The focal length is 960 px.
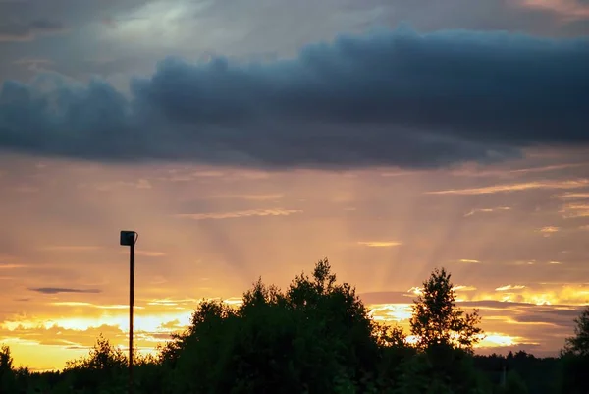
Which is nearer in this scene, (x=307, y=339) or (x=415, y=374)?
(x=307, y=339)

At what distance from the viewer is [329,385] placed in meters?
49.1

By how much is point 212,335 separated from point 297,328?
7.61 metres

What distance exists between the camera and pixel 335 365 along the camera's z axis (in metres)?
50.1

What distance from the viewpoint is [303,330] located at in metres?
50.7

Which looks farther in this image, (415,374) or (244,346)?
(415,374)

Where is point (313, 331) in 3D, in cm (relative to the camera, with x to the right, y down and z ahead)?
(105, 739, 5275)

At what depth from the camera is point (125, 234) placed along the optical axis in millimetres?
46875

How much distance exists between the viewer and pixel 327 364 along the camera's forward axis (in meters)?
50.2

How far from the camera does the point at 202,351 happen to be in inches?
2151

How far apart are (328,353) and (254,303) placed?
20215mm

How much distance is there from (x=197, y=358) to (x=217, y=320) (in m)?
7.94

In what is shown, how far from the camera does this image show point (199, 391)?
52.7 m

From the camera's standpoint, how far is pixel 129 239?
4709 cm

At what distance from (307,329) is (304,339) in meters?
1.96

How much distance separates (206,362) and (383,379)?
91.6 ft

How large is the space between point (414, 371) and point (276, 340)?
29.3 meters

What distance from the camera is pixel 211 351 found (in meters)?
54.0

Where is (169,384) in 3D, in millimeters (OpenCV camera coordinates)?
(-10240, 15340, 78562)

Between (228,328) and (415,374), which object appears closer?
(228,328)

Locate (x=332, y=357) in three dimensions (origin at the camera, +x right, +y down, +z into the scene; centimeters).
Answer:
(199, 844, 5062)
